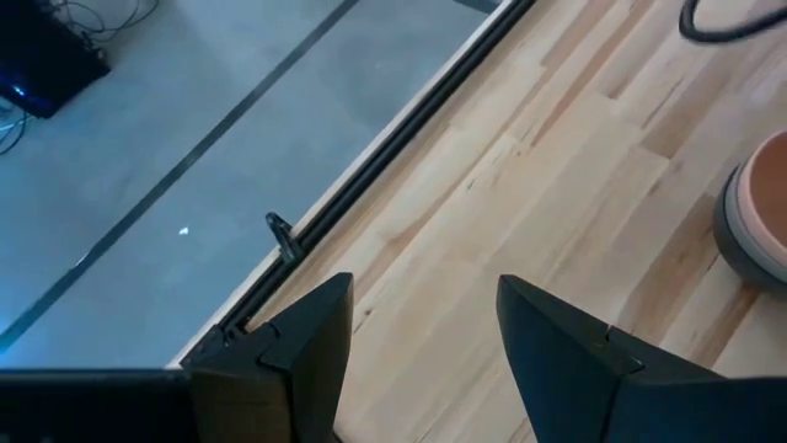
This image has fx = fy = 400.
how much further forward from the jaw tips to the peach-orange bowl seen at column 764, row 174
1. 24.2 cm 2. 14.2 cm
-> 1
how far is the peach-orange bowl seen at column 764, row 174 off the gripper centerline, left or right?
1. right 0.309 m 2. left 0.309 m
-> 1
